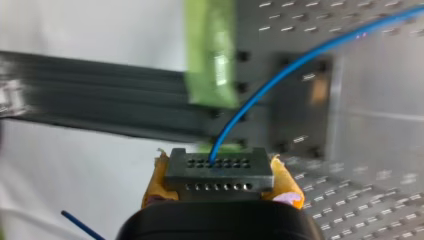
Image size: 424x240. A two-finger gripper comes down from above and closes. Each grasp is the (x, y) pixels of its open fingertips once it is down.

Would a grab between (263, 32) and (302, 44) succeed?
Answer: No

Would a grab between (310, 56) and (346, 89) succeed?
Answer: No

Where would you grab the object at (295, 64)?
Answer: [[244, 73], [280, 109]]

